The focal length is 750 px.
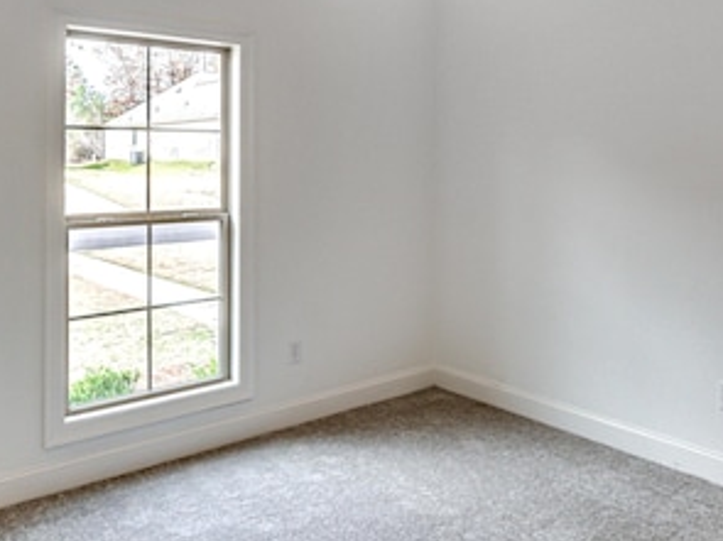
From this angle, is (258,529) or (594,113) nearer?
(258,529)

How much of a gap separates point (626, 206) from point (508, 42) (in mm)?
1091

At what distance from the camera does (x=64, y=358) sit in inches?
124

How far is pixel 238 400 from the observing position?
3708 mm

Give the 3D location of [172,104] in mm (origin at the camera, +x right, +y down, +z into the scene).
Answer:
(-864, -770, 3394)

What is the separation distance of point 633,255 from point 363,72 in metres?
1.67

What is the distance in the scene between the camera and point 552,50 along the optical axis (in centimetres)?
363

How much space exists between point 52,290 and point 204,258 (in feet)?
2.47

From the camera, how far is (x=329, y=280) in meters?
3.99

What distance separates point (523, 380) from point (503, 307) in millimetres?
390

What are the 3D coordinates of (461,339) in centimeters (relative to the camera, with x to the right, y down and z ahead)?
(58, 37, 436)

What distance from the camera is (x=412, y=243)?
4.34m

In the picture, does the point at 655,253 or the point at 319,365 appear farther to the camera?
the point at 319,365

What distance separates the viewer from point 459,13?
4077mm

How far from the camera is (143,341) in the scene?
346 cm

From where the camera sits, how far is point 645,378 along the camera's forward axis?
3.46m

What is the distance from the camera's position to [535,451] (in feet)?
11.8

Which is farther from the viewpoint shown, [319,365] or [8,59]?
[319,365]

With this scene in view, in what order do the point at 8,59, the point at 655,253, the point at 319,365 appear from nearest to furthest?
the point at 8,59
the point at 655,253
the point at 319,365

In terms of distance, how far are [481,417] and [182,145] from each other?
2.06 metres

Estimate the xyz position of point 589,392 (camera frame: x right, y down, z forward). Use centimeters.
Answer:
(110, 58, 371)

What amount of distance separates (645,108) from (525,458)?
1668 millimetres

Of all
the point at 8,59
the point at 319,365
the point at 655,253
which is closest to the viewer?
the point at 8,59
